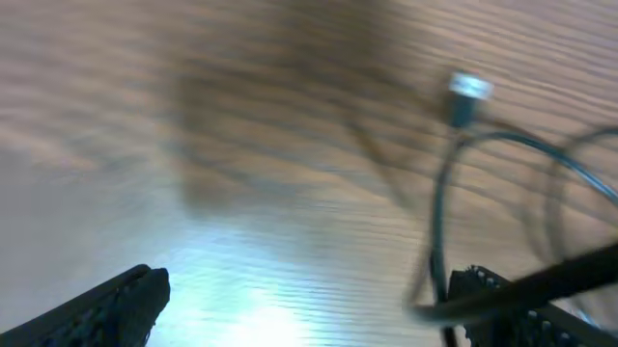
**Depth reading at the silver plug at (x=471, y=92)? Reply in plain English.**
Its depth is about 194 millimeters.

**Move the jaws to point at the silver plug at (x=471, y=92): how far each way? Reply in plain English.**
Shift it 100 millimeters to the right and 33 millimeters up.

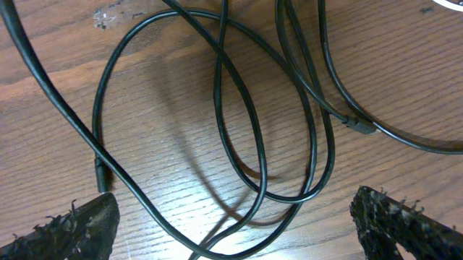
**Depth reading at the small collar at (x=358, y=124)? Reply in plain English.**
Its depth is about 162 millimeters.

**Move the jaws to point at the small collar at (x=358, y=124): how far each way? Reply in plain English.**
Shift it 89 millimeters to the right and 7 millimeters up.

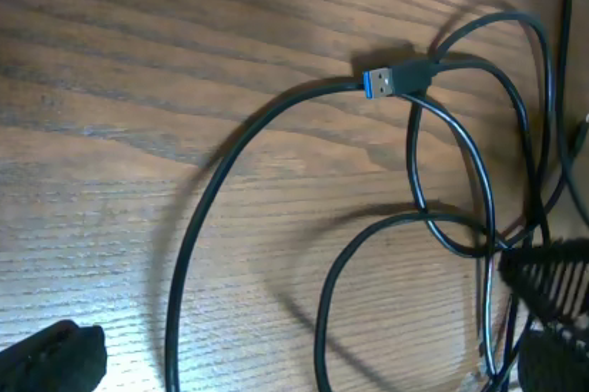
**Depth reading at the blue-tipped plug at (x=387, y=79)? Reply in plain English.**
Its depth is about 217 millimeters.

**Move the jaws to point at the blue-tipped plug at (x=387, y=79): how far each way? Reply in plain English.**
Shift it 34 millimeters to the right and 21 millimeters up.

